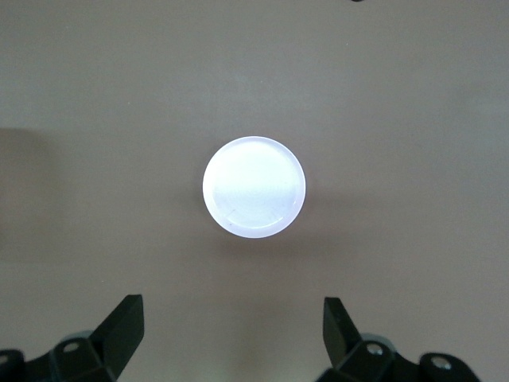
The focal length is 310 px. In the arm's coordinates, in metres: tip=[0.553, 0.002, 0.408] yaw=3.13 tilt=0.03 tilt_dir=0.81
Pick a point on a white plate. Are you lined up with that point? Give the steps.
White plate: pixel (253, 178)
Where the gripper would land: (253, 194)
Error right in the picture ≈ 0.000 m
Error up in the picture ≈ 0.028 m
Picture right, in the arm's axes = (cos(yaw), sin(yaw)) = (cos(3.13), sin(3.13)) = (-1.000, 0.012)
Picture up, in the arm's axes = (-sin(yaw), cos(yaw)) = (-0.012, -1.000)
Move = error right * picture right + error up * picture up = 0.000 * (-1.000, 0.012) + 0.028 * (-0.012, -1.000) = (0.000, -0.028) m
New position = tip + move = (0.553, 0.002) + (0.000, -0.028) = (0.553, -0.026) m
Length of the move = sqrt(0.000^2 + (-0.028)^2) = 0.028 m
Lined up (within 0.02 m)? 0.028 >= 0.02, so no
